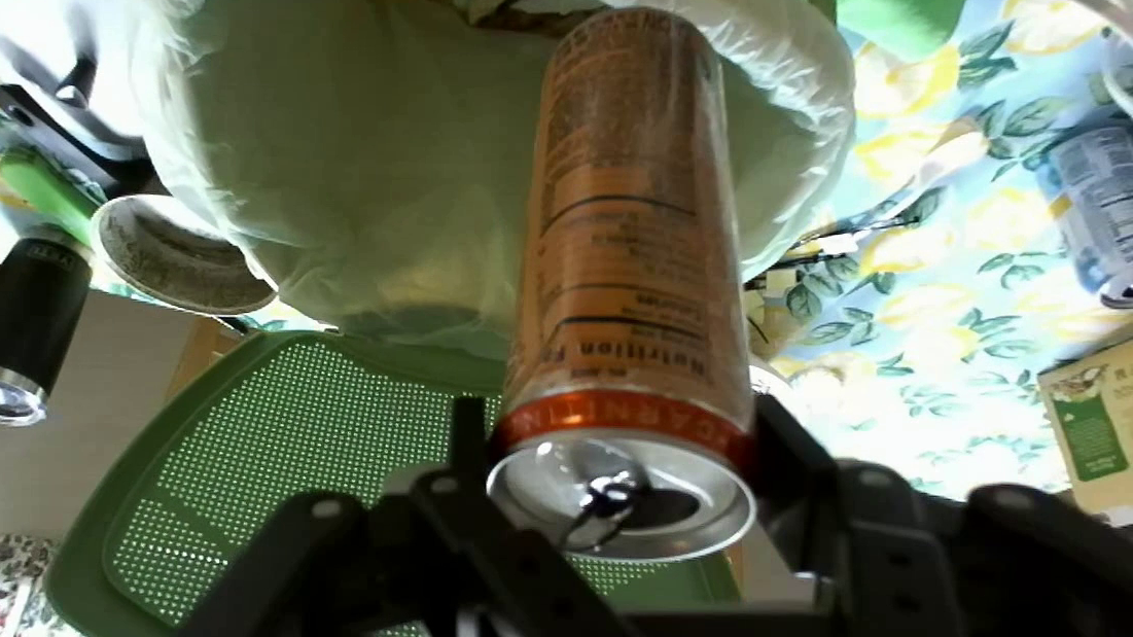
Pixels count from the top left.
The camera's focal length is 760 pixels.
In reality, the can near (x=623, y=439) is 4.6 centimeters wide.
